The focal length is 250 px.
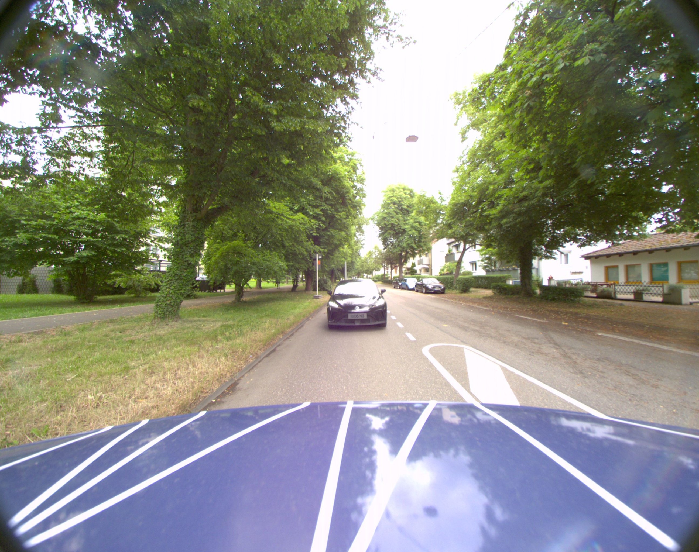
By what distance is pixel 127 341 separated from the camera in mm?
5579

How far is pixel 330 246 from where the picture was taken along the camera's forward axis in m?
20.9

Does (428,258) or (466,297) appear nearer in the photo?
(466,297)

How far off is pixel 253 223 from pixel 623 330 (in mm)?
11935

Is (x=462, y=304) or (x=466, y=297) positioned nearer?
(x=462, y=304)

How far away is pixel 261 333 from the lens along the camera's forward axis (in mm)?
6487

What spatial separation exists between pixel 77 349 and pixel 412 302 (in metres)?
14.1

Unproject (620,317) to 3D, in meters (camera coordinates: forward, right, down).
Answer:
(9.08, 9.96, 1.43)

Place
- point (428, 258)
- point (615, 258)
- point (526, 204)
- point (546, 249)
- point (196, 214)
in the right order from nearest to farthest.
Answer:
point (196, 214)
point (526, 204)
point (546, 249)
point (615, 258)
point (428, 258)

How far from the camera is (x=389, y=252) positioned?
154 ft

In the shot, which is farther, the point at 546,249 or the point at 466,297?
the point at 466,297

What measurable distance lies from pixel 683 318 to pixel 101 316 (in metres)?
20.9

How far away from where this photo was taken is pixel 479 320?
29.1 ft

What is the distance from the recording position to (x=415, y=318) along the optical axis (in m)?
9.37

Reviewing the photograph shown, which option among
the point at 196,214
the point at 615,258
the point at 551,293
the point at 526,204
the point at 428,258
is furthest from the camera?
the point at 428,258

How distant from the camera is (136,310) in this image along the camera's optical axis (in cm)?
1080

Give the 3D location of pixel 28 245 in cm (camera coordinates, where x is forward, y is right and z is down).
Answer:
(994, -1306, -135)

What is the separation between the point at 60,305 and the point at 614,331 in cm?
2312

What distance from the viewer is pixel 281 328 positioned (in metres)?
7.24

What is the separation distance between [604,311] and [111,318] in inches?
751

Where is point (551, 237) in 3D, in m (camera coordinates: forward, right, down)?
(14.93, 12.19, -2.52)

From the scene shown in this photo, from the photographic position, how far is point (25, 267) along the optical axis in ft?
37.3

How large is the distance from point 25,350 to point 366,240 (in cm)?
5037
